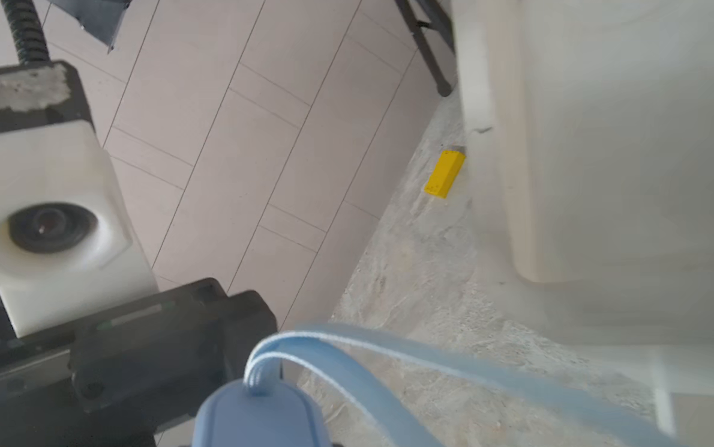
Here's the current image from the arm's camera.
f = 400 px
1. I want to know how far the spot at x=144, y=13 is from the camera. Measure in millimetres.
Estimated at 503 millimetres.
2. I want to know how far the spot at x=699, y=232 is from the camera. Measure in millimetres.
Estimated at 159 millimetres.
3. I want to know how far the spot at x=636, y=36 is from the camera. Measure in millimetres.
Estimated at 198 millimetres.
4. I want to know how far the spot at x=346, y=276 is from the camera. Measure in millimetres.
Estimated at 737 millimetres.
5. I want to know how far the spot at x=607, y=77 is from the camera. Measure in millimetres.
Estimated at 203 millimetres.
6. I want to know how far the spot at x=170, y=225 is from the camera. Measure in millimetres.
Estimated at 590 millimetres.
